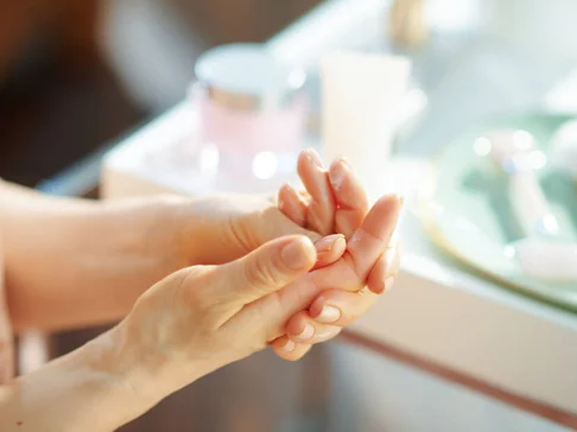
[INFO] the white cylindrical container at pixel (x=362, y=112) width, estimated (metres): 0.054
[INFO] the jar lid at pixel (x=247, y=76) maximum length (metres): 0.078
[INFO] the jar lid at pixel (x=247, y=76) camera distance (metres): 0.965
[INFO] the white cylindrical container at pixel (x=362, y=112) distance from the jar lid at pixel (x=247, y=76) (metres): 0.093
